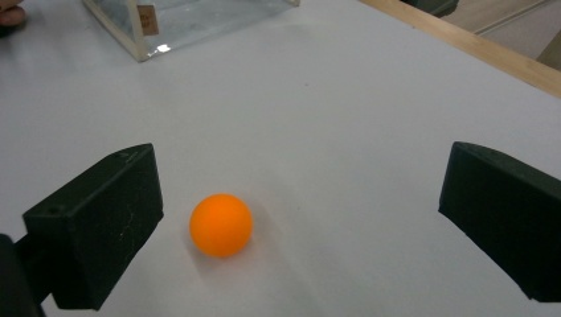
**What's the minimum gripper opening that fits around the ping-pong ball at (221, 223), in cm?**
4 cm

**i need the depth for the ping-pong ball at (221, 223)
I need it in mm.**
172 mm

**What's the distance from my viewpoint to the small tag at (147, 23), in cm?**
31 cm

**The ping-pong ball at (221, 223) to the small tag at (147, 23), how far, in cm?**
26 cm

